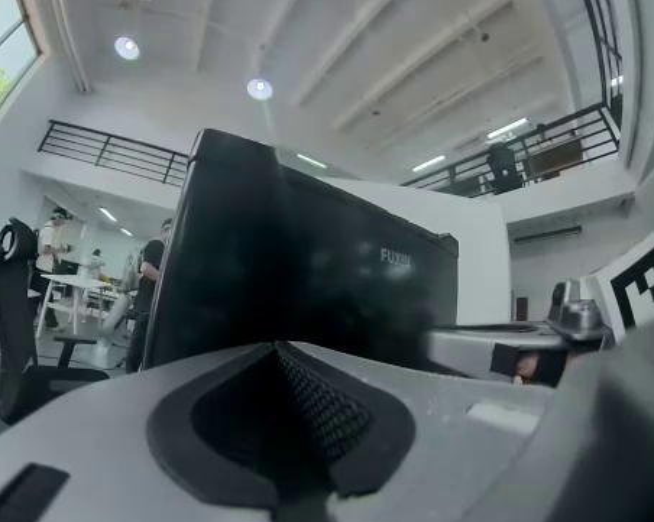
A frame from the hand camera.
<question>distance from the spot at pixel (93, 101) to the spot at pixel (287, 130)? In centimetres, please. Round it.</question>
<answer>I'd say 512 cm.</answer>
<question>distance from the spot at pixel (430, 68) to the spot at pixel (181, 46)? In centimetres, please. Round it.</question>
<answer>I'd say 597 cm.</answer>
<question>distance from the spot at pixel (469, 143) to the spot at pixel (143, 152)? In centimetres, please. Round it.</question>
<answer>I'd say 854 cm.</answer>
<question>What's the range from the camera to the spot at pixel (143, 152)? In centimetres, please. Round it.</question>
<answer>I'd say 317 cm.</answer>
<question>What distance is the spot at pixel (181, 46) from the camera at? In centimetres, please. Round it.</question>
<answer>It's 289 cm away.</answer>
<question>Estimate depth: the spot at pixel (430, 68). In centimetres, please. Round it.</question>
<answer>Approximately 398 cm.</answer>
